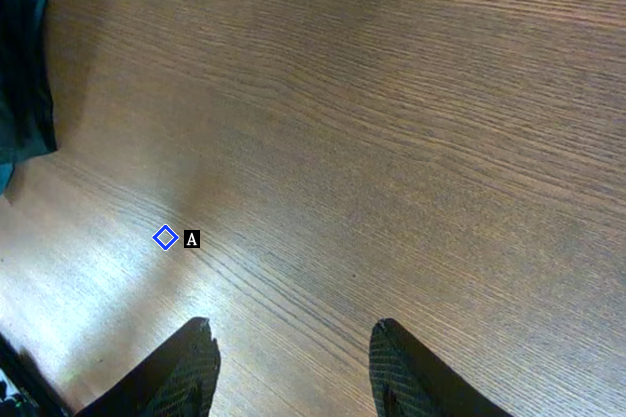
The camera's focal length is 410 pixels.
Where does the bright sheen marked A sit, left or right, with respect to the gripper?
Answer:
Left
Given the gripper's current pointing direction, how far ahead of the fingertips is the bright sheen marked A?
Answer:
11.6 in
